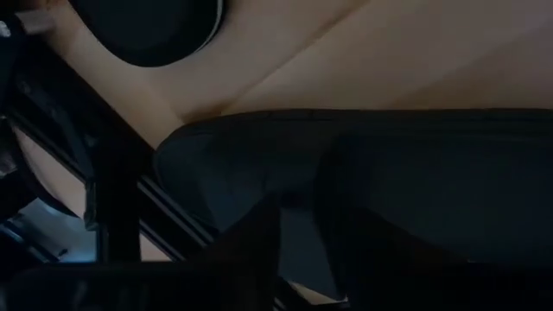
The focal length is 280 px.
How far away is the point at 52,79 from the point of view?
0.181 meters

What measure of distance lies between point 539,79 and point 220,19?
0.143 meters

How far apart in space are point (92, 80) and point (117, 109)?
0.024 meters

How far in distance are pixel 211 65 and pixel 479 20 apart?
12.9cm

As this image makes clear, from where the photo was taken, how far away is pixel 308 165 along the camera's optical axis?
4.66 inches

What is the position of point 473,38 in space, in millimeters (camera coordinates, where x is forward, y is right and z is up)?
(116, 82, 50)

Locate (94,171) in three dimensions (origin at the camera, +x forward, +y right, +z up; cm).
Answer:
(19.7, -13.1, -0.9)

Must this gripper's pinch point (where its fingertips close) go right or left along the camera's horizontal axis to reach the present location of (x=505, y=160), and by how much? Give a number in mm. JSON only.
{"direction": "right", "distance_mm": 79}

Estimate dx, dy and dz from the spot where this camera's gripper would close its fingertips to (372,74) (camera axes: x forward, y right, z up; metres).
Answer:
(0.027, 0.036, 0.060)

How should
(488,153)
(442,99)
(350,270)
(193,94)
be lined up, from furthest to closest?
(193,94) > (442,99) > (488,153) > (350,270)

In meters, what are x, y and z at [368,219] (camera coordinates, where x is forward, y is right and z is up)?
(0.079, 0.025, -0.017)

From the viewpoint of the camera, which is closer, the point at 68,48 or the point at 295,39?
the point at 295,39

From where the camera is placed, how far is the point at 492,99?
0.127m

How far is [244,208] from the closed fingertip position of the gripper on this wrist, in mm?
47

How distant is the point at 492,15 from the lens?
0.361 ft

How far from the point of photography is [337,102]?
0.492 feet

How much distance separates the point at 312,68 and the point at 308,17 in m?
0.024

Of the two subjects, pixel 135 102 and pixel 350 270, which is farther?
pixel 135 102

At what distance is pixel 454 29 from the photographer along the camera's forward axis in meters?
0.116

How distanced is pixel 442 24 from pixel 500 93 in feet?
0.138

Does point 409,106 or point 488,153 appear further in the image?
point 409,106

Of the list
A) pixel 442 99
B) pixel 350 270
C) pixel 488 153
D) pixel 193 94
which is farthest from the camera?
pixel 193 94

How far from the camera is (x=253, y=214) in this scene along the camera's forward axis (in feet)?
0.273

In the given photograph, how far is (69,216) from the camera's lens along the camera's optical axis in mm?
326

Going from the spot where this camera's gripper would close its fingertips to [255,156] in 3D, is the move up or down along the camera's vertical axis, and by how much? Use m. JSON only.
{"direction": "up", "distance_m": 0.020}

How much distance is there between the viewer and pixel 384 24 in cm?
12.3

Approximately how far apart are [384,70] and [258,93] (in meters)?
0.068
